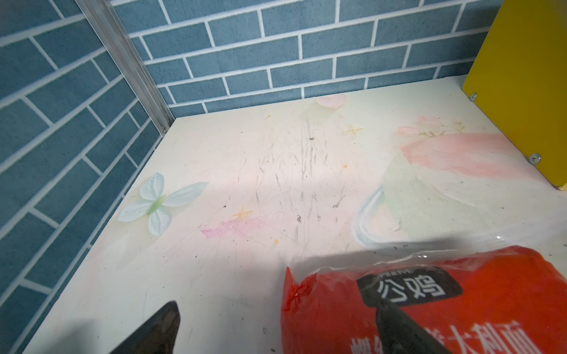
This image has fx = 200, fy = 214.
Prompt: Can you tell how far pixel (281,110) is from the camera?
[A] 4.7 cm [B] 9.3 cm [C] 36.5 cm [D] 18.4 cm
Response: C

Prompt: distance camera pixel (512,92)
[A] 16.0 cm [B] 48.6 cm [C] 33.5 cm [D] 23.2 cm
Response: D

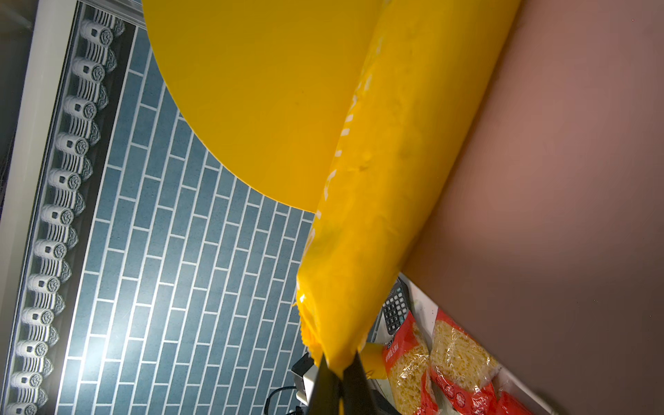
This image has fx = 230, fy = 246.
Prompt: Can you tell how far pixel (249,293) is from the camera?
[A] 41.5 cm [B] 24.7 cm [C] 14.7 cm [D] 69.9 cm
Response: D

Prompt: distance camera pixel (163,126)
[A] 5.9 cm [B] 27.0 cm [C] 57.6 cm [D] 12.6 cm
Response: C

